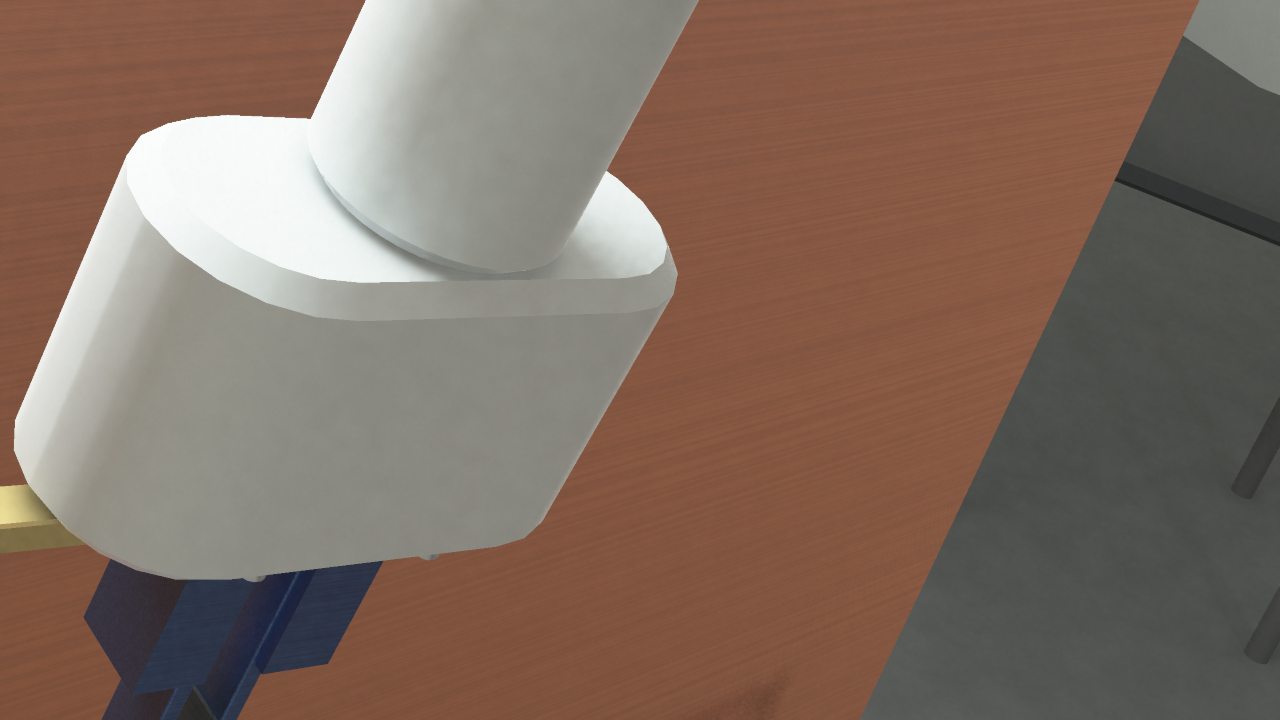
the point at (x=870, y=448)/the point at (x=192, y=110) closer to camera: point at (x=192, y=110)
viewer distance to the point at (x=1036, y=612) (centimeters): 242.1
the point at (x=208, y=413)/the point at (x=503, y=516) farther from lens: point at (x=503, y=516)
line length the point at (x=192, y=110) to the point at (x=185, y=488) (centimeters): 16.7
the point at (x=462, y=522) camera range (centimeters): 37.1
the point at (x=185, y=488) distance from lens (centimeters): 33.1
